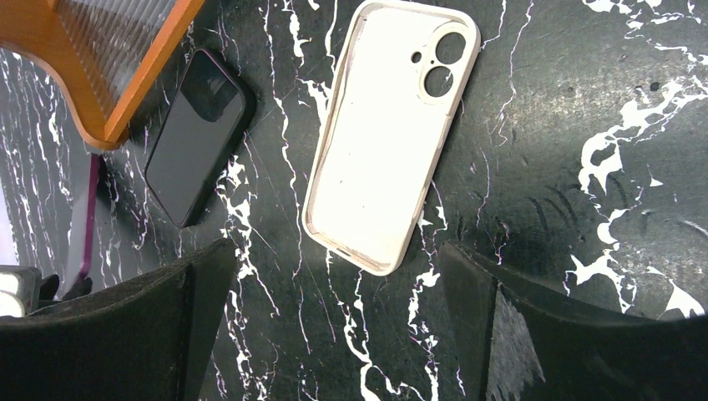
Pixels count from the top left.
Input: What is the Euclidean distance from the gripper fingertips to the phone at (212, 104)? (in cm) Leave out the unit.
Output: 18.9
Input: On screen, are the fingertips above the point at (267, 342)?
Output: yes
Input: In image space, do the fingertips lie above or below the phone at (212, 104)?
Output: below
